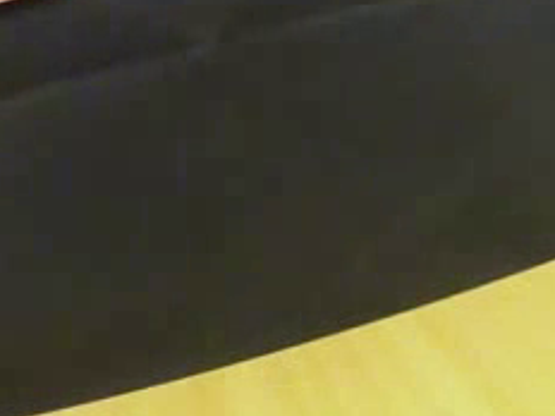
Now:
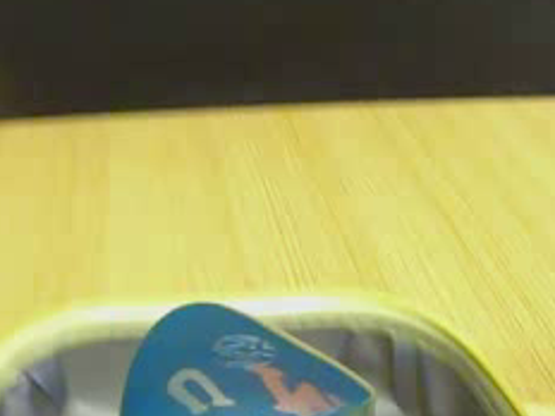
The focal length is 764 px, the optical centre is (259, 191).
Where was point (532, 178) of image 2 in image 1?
[418, 386]
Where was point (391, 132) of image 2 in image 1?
[291, 371]
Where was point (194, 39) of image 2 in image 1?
[82, 331]
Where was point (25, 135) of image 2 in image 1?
out of view
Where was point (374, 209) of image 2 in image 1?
out of view
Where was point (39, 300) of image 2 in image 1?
out of view
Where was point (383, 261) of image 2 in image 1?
out of view
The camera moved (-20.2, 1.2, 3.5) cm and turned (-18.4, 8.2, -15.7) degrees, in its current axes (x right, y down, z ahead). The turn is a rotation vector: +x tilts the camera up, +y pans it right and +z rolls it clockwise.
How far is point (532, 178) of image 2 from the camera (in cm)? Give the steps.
Same point in image 1: (418, 386)
Lens distortion: too large to triangulate
Estimated depth ~ 57.9 cm
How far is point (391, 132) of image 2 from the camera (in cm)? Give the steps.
Same point in image 1: (291, 371)
Lens distortion: too large to triangulate
Estimated depth ~ 64.8 cm
